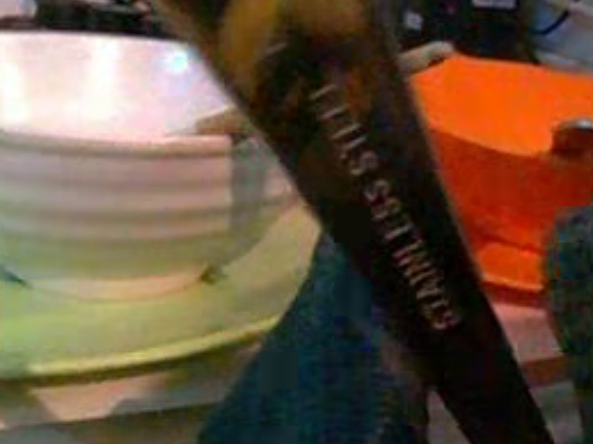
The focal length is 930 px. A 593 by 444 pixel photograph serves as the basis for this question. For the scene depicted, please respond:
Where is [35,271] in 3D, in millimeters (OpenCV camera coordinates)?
(-73, 13, 280)

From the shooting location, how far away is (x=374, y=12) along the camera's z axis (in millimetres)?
62

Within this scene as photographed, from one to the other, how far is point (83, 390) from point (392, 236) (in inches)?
7.81

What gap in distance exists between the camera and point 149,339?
0.865 feet

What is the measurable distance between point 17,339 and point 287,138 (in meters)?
0.22

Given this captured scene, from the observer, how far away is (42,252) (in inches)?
10.67

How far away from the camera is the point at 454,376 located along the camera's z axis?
7.6cm

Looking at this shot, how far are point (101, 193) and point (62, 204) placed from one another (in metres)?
0.01

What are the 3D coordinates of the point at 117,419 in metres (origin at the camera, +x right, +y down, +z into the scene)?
(-0.043, 0.048, 0.240)

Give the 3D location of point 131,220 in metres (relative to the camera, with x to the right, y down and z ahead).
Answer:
(-0.044, -0.001, 0.263)

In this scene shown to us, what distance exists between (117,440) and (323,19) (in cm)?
18.9

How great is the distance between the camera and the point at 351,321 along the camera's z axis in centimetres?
7.6

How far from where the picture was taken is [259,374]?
0.244ft

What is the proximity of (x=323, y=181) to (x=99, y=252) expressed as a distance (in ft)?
0.71

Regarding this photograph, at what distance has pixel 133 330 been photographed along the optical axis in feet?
0.89

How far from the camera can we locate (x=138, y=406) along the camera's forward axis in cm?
24.6

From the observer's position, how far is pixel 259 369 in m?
0.07
